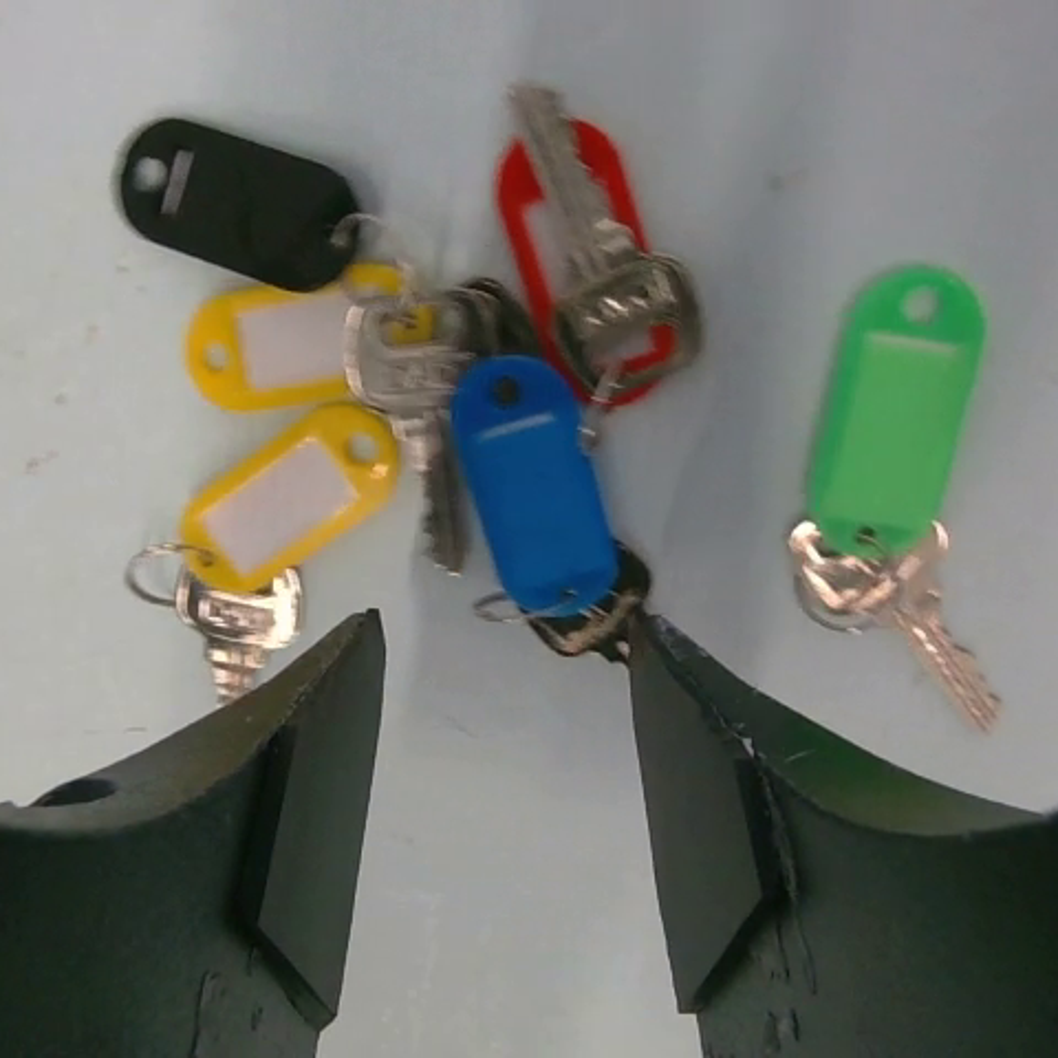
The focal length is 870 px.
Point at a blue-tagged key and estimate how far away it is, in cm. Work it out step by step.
Pixel: (530, 472)
Edges: (499, 359), (567, 614)
Size in the image = √((567 − 499)² + (614 − 359)²) = 264 px
Actual size ≈ 4.8 cm
Distance from the camera = focal length × actual size ÷ size in the image = 870 × 4.8 ÷ 264 = 15.8 cm
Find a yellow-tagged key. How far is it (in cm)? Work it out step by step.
Pixel: (329, 472)
Edges: (255, 452), (322, 544)
Size in the image = √((322 − 255)² + (544 − 452)²) = 114 px
Actual size ≈ 2.2 cm
Distance from the camera = focal length × actual size ÷ size in the image = 870 × 2.2 ÷ 114 = 16.8 cm
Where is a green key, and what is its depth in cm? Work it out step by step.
Pixel: (911, 336)
Edges: (862, 553), (928, 267)
Size in the image = √((928 − 862)² + (553 − 267)²) = 294 px
Actual size ≈ 4.8 cm
Distance from the camera = focal length × actual size ÷ size in the image = 870 × 4.8 ÷ 294 = 14.2 cm
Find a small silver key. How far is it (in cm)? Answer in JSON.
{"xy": [622, 287], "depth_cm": 14.5}
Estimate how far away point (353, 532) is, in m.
0.169
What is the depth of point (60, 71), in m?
0.153
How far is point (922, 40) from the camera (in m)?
0.131
